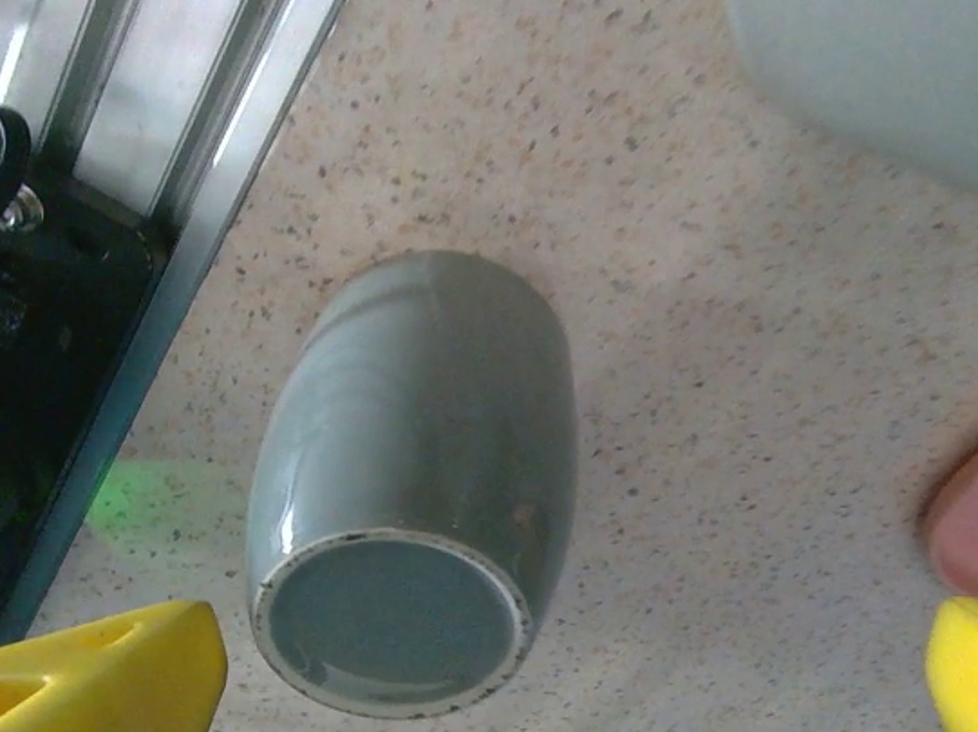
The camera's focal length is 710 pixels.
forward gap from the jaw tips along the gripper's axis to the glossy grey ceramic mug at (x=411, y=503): 32 millimetres
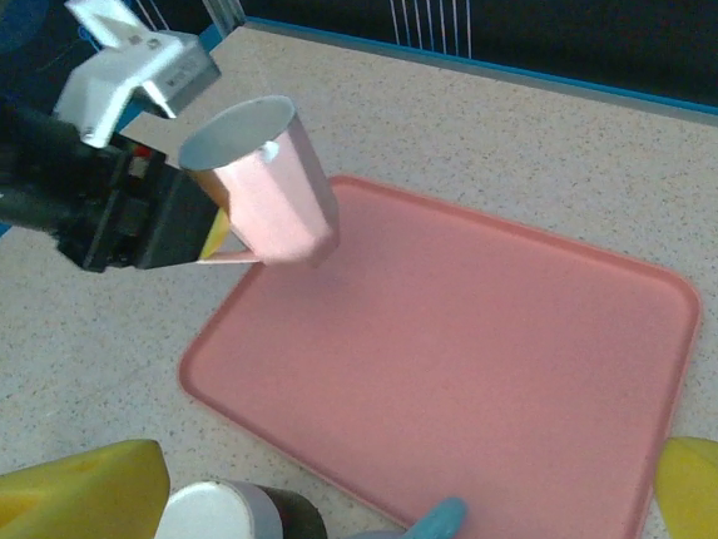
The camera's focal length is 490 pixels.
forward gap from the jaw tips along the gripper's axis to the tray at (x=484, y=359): 259 millimetres
